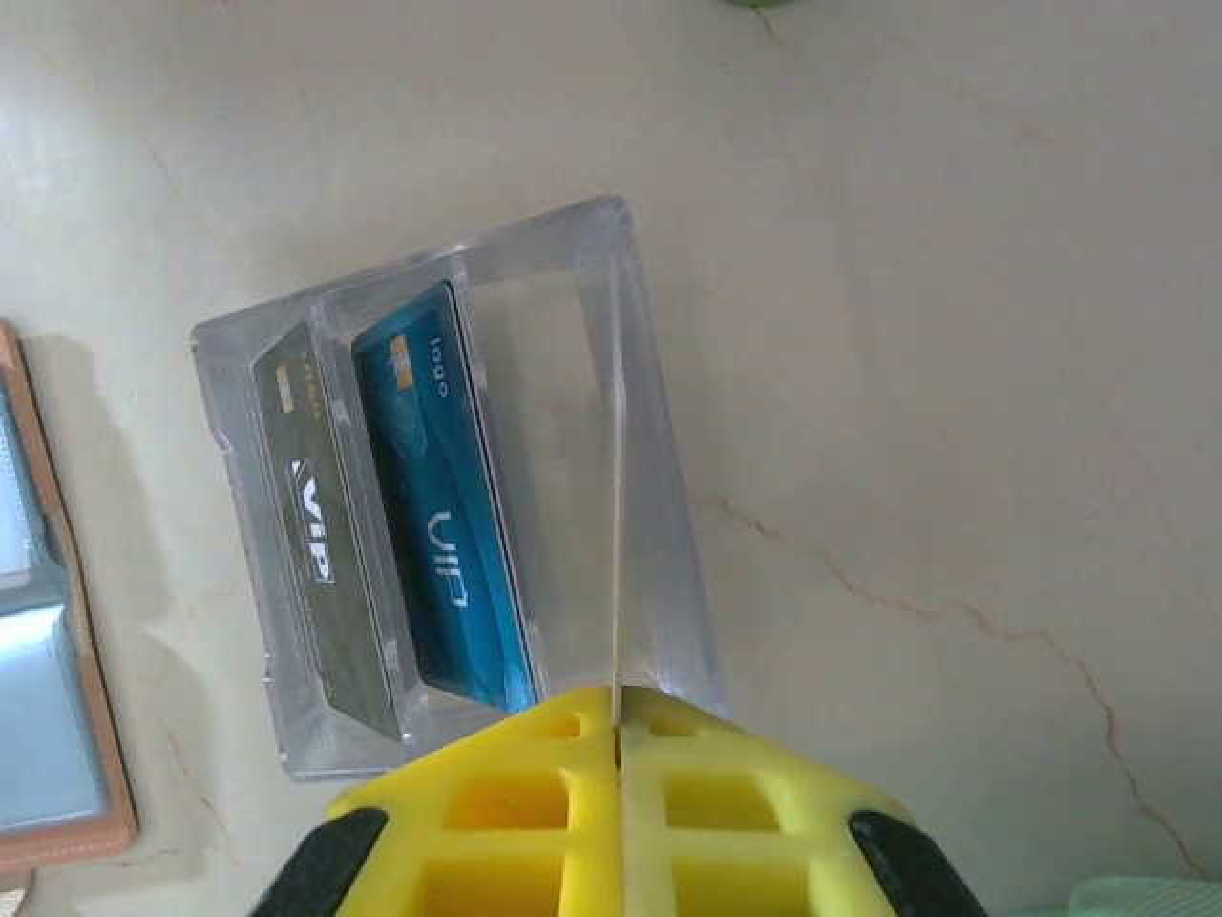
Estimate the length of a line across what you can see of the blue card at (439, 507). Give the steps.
True span ≈ 8.4 cm
Edges: (400, 309), (479, 702)
Span in pixels = sqrt((479 - 400)^2 + (702 - 309)^2) = 401 px
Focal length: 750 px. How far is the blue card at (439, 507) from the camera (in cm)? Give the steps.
Distance = focal length * true span / span in pixels = 750 * 8.4 / 401 = 15.7 cm
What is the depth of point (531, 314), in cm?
19.6
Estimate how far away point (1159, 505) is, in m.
0.178
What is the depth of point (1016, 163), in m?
0.178
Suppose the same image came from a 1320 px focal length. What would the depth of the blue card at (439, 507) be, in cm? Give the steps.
Distance = focal length * true span / span in pixels = 1320 * 8.4 / 401 = 27.7 cm
